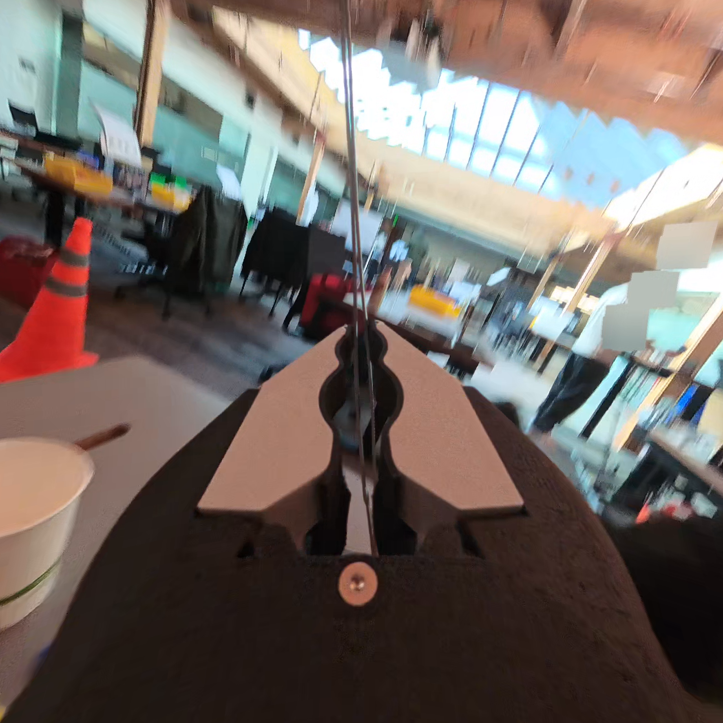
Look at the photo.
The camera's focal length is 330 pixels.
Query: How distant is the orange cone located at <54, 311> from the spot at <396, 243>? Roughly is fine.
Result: roughly 4.2 m
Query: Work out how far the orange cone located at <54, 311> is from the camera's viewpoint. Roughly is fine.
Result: It's roughly 1.3 m from the lens.
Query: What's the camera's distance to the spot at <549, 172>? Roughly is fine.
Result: About 4.8 m from the camera.
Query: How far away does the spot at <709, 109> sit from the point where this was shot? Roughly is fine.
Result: Estimated at 2.8 m.
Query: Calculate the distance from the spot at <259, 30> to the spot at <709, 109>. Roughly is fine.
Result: Around 5.4 m.
